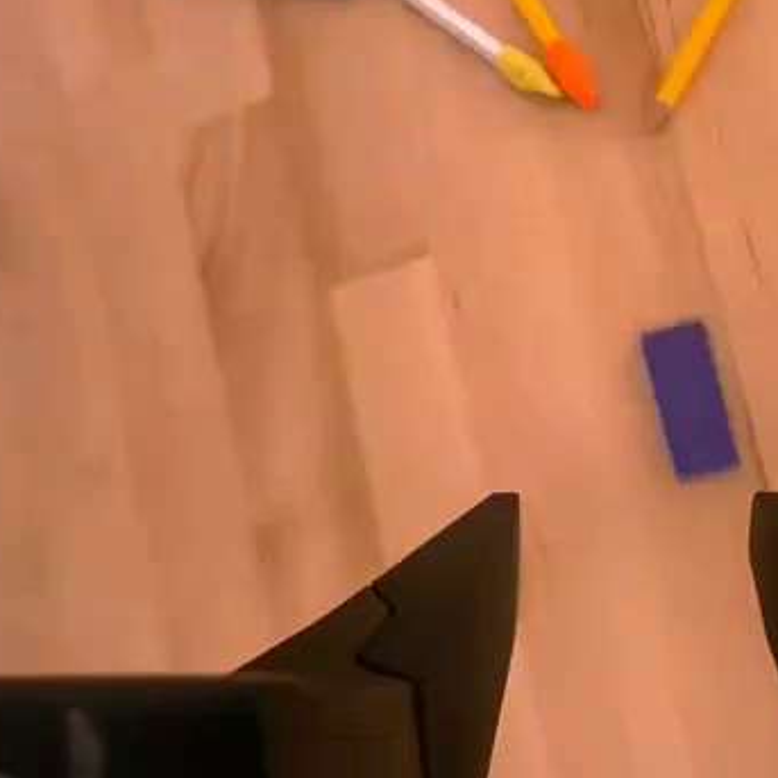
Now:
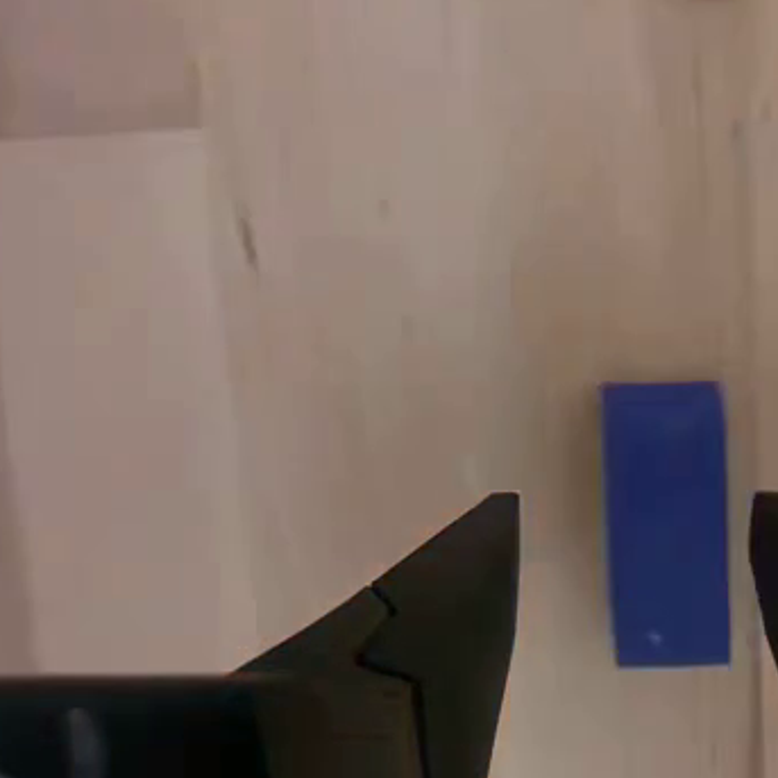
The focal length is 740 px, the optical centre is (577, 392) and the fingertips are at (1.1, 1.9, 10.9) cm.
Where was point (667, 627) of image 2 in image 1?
[701, 449]
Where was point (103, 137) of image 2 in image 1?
[388, 269]
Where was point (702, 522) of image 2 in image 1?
[707, 390]
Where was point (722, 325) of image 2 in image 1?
[697, 292]
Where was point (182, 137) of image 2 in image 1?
[423, 260]
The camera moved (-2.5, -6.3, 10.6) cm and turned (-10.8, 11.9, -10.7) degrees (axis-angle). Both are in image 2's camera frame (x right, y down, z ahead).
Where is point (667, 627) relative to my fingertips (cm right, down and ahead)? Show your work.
Match in image 1: (701, 449)
Lens distortion: small
Corrected for the turn = (701, 449) rotated by (10.8, -11.9, 10.7) degrees = (547, 317)
Disparity in y = 317 - 627 = -310 px
Pixels from centre = 317 - 392 = -75 px
Depth = (focal length * move down - pixels from centre * move ahead) / disparity = (740 * (-6.3) - (-75) * 10.6) / (-310) = (-4662 - (-795)) / (-310) = -3867 / (-310) = 12.5 cm
Right of the camera = (x - centre x) * depth / focal length = (667 - 577) * 12.5 / 740 = 1.5 cm
Down from the camera = (y - centre y) * depth / focal length = (627 - 392) * 12.5 / 740 = 4.0 cm
Offset = (right, down, depth) - fingertips = (1.5, 4.0, 12.5) - (1.1, 1.9, 10.9) = (0.4, 2.1, 1.6) cm
Would the fingertips close on that exact spot? no
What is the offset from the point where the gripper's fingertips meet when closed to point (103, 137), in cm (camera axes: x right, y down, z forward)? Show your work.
Match in image 1: (388, 269)
Lens distortion: small
Corrected for the turn = (388, 269) rotated by (10.8, -11.9, 10.7) degrees = (241, 49)
Disparity in x = 241 - 103 = 138 px
Pixels from centre = 241 - 577 = -336 px
Depth = (focal length * move right - pixels from centre * move ahead) / disparity = (740 * (-2.5) - (-336) * 10.6) / 138 = (-1850 - (-3561.6)) / 138 = 1711.6 / 138 = 12.4 cm
Right of the camera = (x - centre x) * depth / focal length = (103 - 577) * 12.4 / 740 = -7.9 cm
Down from the camera = (y - centre y) * depth / focal length = (137 - 392) * 12.4 / 740 = -4.3 cm
Offset = (right, down, depth) - fingertips = (-7.9, -4.3, 12.4) - (1.1, 1.9, 10.9) = (-9.0, -6.2, 1.5) cm
Would the fingertips close on that exact spot? no
